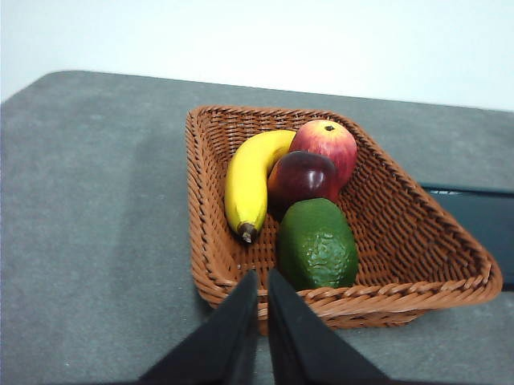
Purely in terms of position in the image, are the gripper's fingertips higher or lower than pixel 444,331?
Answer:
higher
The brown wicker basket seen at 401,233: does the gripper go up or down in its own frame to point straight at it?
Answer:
down
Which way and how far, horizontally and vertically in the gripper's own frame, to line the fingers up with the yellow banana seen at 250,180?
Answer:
left 0.013m / down 0.032m
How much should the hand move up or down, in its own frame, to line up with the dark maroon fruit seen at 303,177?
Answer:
down 0.026m
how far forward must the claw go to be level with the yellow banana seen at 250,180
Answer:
0.202m
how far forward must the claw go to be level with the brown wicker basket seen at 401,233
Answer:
0.175m
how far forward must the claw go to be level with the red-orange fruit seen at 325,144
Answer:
0.242m
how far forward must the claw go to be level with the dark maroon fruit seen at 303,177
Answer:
0.193m
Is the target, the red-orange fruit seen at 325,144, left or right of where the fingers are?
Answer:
right
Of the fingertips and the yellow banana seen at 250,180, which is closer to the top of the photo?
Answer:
the yellow banana seen at 250,180
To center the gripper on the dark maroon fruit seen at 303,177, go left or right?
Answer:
right
